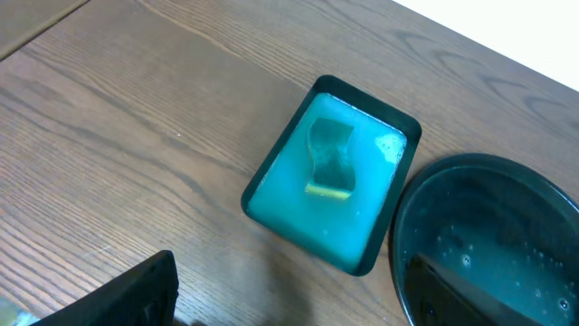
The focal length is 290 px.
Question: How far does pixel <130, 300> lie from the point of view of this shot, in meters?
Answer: 0.070 m

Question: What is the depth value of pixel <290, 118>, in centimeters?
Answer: 48.4 cm

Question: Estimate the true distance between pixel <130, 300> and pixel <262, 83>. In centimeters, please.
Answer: 46.7 cm

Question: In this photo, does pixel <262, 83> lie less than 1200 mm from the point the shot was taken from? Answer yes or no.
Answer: yes

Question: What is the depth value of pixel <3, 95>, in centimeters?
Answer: 42.0 cm

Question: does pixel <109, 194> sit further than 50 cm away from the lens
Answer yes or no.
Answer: no

